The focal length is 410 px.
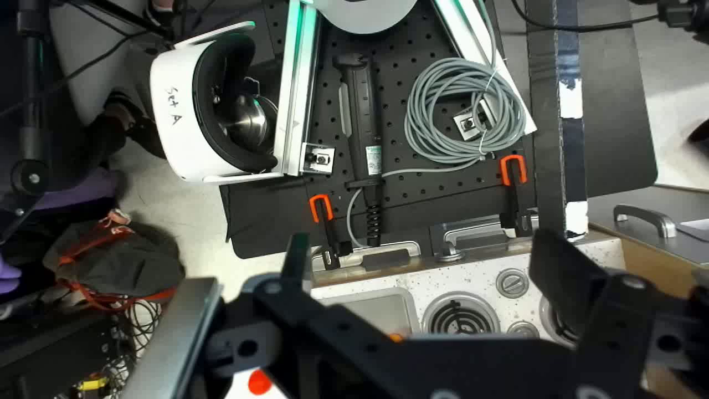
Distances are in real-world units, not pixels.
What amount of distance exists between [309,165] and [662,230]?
547mm

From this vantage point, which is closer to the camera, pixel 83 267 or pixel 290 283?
pixel 290 283

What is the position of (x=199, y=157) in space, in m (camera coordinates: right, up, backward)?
(-0.172, 0.047, -0.454)

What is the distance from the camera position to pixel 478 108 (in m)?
0.500

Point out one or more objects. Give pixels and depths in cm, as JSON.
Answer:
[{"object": "sink", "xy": [383, 309], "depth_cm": 74.8}]

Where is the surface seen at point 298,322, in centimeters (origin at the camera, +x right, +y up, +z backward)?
(-1.3, -2.9, -9.5)

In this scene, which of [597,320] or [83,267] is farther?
[83,267]

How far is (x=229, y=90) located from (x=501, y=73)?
0.337m

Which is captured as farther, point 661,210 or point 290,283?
point 661,210

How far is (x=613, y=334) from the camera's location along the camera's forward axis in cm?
8.4

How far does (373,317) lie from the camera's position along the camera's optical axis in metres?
0.754

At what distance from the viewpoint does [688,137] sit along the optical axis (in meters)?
1.096

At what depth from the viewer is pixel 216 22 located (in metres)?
0.601

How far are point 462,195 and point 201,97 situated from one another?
0.341 m

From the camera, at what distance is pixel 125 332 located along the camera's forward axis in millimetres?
1475

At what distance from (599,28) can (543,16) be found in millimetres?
70

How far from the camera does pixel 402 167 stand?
0.546 metres

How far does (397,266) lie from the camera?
79.6 cm
